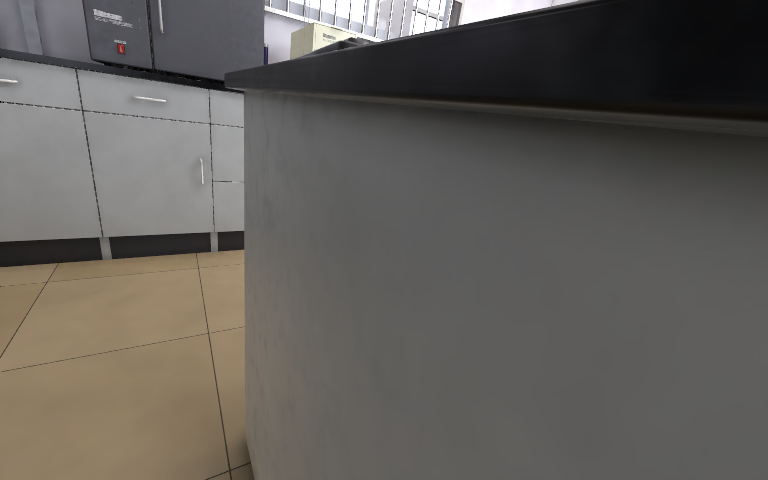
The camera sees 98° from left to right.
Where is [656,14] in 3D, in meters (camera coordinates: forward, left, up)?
(0.064, -0.052, 0.043)

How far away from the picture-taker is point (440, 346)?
0.536 ft

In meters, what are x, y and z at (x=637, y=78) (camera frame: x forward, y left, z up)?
(0.067, -0.051, 0.032)

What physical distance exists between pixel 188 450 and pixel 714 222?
1.01m

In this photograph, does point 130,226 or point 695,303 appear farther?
point 130,226

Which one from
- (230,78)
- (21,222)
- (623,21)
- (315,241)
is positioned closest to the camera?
(623,21)

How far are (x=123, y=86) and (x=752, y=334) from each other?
178.8cm

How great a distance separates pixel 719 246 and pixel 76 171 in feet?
6.07

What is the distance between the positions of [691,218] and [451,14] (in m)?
3.37

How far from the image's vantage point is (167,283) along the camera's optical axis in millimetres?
1414

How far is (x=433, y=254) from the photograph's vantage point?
164 mm

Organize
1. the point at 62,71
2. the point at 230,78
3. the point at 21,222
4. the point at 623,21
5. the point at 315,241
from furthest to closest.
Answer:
the point at 21,222
the point at 62,71
the point at 230,78
the point at 315,241
the point at 623,21

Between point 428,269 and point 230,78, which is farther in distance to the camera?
point 230,78

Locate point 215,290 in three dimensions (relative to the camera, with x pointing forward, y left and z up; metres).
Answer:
(1.416, 0.717, -0.215)

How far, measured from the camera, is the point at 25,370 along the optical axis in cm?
91.6

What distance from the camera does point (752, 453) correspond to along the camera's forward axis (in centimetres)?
7.4

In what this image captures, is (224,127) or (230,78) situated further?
(224,127)

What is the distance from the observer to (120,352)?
1.02 metres

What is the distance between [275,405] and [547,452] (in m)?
0.48

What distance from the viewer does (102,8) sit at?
4.081ft

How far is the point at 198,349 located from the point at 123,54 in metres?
1.20

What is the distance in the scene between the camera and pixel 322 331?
30.6 cm

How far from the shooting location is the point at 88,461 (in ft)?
2.38
